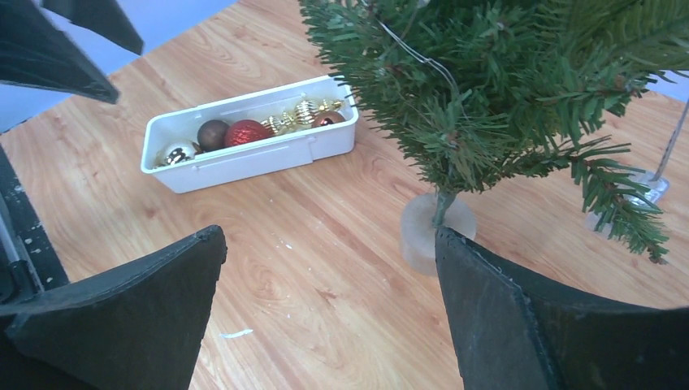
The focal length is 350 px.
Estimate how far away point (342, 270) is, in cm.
38.1
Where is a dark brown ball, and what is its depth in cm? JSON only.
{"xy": [214, 129], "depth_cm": 46.2}
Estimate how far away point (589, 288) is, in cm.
34.2
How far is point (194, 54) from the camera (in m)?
0.642
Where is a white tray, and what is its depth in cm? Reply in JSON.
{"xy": [288, 150], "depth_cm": 43.4}
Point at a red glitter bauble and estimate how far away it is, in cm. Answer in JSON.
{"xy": [247, 132], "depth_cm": 44.0}
